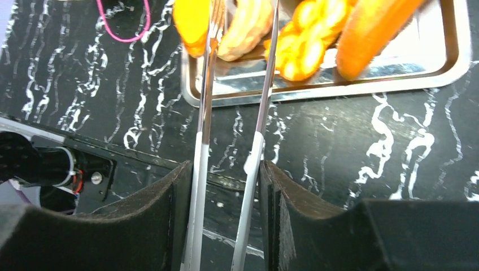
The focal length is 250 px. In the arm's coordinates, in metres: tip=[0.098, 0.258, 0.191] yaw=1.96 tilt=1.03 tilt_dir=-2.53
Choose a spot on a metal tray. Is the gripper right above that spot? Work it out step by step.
Metal tray: pixel (423, 60)
Going straight down, the gripper lands at: (276, 165)
Offset right in the image ≈ 0.174 m
Offset up in the image ≈ 0.120 m
Image right, in the arm's axes = (cos(yaw), sin(yaw)) = (cos(1.96), sin(1.96)) = (-0.379, 0.925)
Image up, in the arm's axes = (-sin(yaw), cos(yaw)) = (-0.925, -0.379)
Move = offset right × image right + offset up × image up = 0.174 × (-0.379, 0.925) + 0.120 × (-0.925, -0.379) = (-0.177, 0.115) m
New position = tip + move = (0.098, 0.258) + (-0.177, 0.115) = (-0.079, 0.373) m
Distance to move = √((-0.177)² + 0.115²) = 0.211 m
Lined up (within 0.02 m)? 0.211 ≥ 0.02, so no
